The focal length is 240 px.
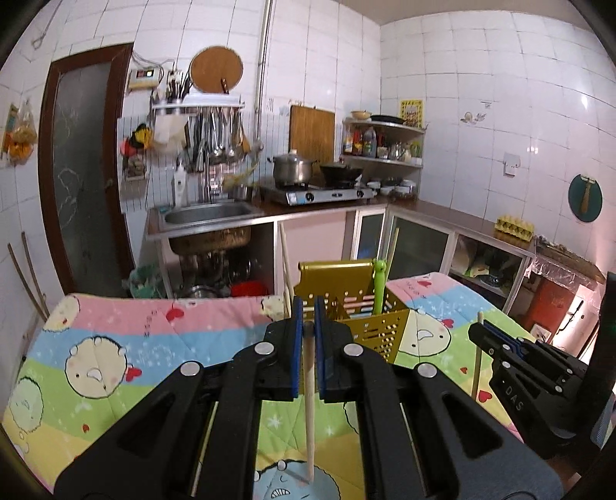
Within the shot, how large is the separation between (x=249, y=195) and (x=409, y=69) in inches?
76.57

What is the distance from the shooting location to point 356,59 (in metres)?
1.724

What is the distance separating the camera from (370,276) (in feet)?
1.084

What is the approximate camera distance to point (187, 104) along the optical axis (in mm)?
1084

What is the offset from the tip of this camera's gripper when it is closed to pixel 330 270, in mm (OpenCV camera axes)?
(30, -1, 183)

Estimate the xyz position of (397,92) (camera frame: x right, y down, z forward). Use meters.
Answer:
(0.877, -1.504, 1.872)

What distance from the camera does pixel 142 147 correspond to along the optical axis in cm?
95.7

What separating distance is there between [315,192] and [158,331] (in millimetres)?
1136

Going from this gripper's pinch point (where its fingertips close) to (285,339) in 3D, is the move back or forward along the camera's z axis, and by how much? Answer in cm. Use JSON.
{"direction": "back", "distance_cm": 4.3}

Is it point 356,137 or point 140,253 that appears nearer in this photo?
point 140,253

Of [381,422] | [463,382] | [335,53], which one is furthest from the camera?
[335,53]

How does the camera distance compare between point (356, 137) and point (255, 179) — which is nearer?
point (255, 179)

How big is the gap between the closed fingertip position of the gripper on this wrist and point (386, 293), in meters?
0.224

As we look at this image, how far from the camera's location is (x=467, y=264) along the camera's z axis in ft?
4.239

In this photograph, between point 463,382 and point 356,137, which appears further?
point 356,137

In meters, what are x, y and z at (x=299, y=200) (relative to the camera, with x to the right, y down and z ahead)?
(-0.045, -0.238, 1.275)

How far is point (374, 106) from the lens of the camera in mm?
2039

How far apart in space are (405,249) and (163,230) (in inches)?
59.49

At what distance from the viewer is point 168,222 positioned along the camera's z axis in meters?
1.008

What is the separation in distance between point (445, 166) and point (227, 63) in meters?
1.863

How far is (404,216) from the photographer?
154.0cm

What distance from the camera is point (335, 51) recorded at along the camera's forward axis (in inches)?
62.12

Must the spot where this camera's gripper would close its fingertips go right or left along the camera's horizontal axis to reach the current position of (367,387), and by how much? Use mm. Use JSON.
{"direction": "right", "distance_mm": 18}

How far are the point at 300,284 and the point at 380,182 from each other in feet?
6.679

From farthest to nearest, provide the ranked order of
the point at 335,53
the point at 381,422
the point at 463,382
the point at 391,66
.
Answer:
the point at 391,66 → the point at 335,53 → the point at 463,382 → the point at 381,422

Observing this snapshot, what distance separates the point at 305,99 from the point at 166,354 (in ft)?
6.117

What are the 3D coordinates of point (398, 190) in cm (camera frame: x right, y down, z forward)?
(74.9, -44.7, 184.3)
